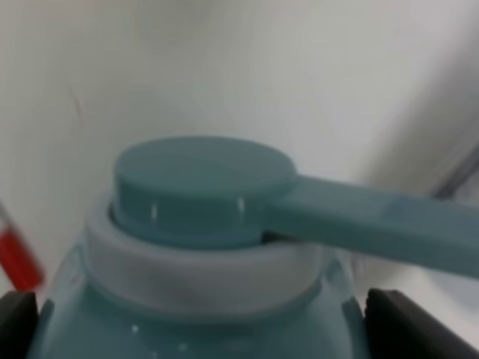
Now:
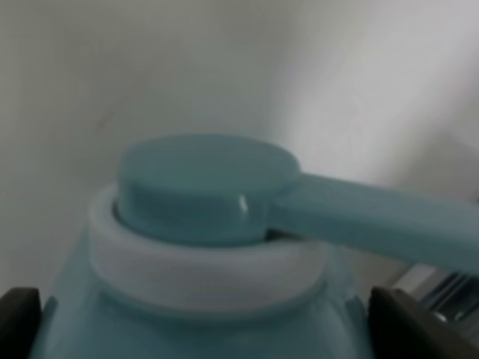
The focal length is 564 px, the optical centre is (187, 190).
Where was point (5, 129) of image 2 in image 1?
[170, 39]
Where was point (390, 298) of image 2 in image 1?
on the gripper
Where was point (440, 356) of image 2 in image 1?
on the gripper
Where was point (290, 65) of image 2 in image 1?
out of view
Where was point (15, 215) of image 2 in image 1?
[169, 99]
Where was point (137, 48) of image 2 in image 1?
out of view
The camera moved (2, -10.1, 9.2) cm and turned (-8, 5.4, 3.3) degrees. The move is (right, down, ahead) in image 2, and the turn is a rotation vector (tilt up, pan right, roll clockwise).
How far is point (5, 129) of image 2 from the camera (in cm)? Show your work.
In image 1: (170, 39)
Lens distortion: small
Corrected for the turn = (170, 39) rotated by (8, -5.4, -3.3) degrees = (103, -48)
Parallax in y = -48 − 129 = -177 px
Pixels from centre = -48 − 190 = -238 px
Depth = (focal length × move down − pixels from centre × move ahead) / parallax = (564 × (-10.1) − (-238) × 9.2) / (-177) = (-5696.4 − (-2189.6)) / (-177) = -3506.8 / (-177) = 19.8 cm
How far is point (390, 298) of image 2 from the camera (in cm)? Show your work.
In image 1: it moves with the camera, so can't triangulate
Depth by eye ≈ 11.6 cm
